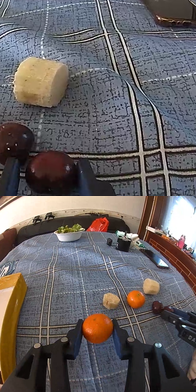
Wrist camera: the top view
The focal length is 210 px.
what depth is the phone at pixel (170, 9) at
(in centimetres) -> The phone at pixel (170, 9) sits about 25.1 centimetres away.
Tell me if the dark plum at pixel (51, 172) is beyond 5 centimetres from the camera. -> yes
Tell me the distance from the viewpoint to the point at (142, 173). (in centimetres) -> 12.2 centimetres.
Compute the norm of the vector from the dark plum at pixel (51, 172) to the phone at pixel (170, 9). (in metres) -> 0.250 metres
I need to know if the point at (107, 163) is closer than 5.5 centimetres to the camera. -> no
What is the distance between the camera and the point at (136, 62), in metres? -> It's roughly 0.187 metres from the lens.
